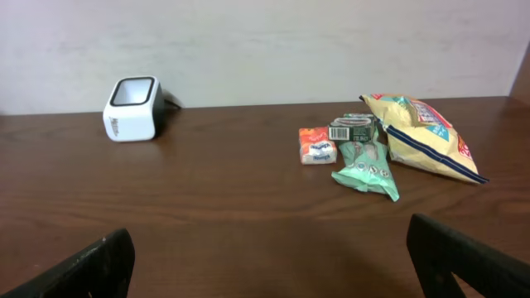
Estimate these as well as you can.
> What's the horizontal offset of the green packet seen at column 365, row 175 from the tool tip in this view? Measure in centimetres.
My estimate is 12.8 cm to the right.
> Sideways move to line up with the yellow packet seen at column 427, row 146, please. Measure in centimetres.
I'd say 21.3 cm to the right.
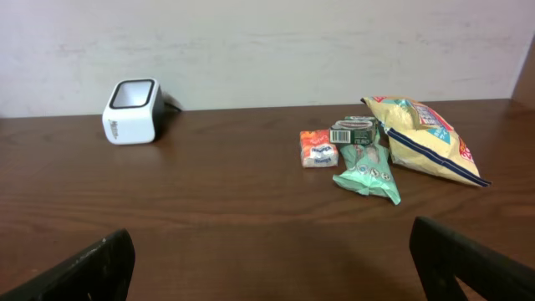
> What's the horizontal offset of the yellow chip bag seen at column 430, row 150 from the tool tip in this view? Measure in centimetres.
My estimate is 21.1 cm to the right.
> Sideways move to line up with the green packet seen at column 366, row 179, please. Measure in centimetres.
I'd say 12.5 cm to the right.
